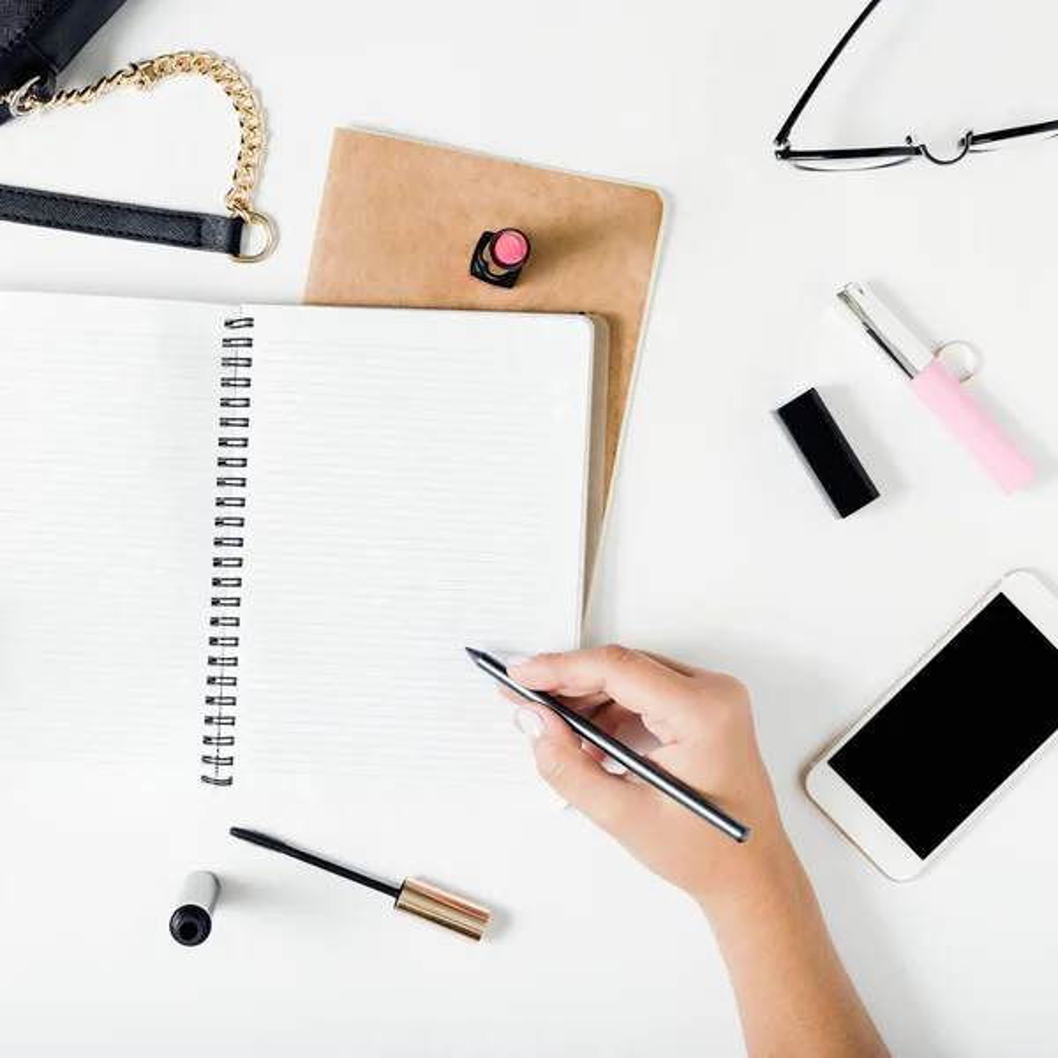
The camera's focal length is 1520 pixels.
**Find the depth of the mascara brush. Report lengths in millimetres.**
about 679 mm

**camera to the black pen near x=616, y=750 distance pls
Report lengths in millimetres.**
about 628 mm

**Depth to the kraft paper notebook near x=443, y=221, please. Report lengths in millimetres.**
about 672 mm

